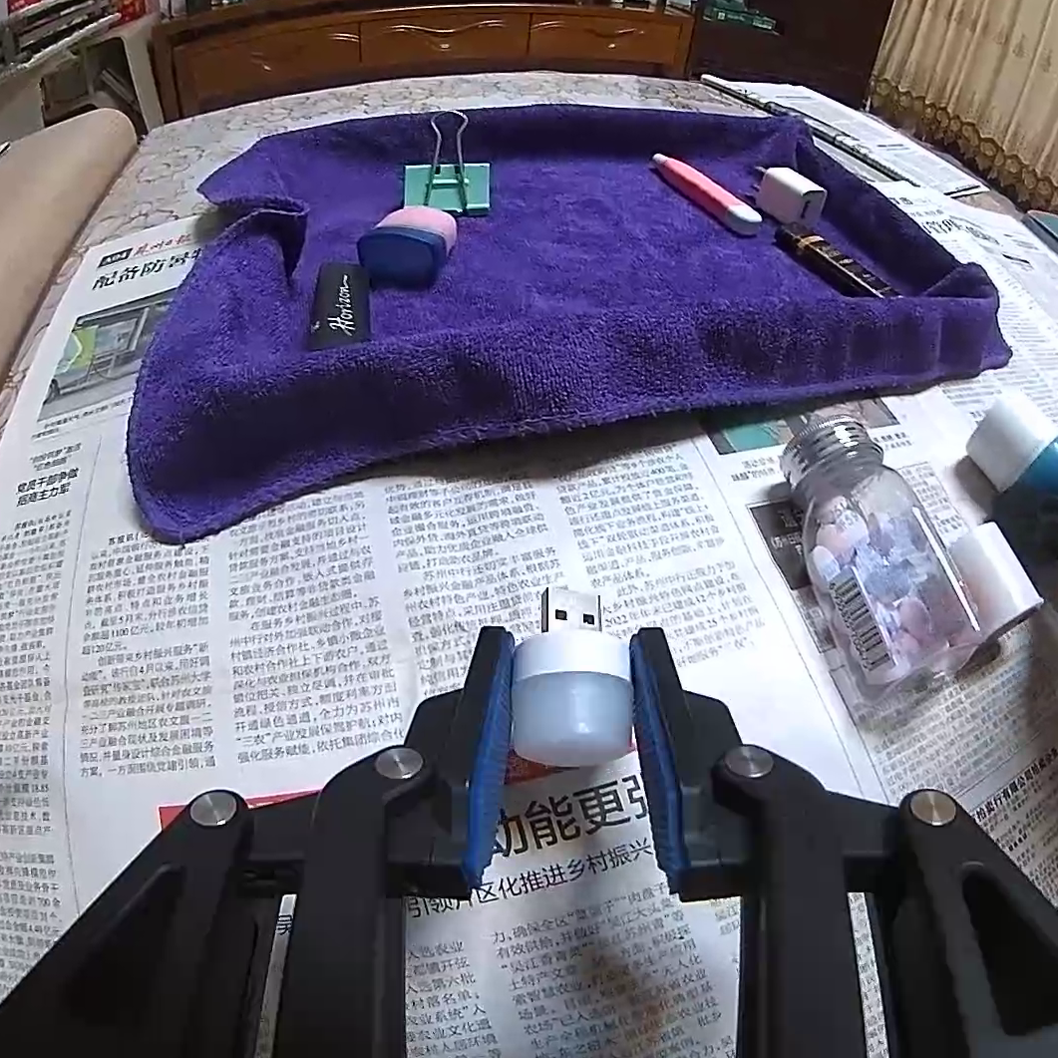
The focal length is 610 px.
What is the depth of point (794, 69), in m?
2.020
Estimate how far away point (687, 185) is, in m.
0.301
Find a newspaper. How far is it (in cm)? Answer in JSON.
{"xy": [281, 596], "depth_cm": 15.0}
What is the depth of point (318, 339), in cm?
17.9
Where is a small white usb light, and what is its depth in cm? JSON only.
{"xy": [570, 701], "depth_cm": 10.2}
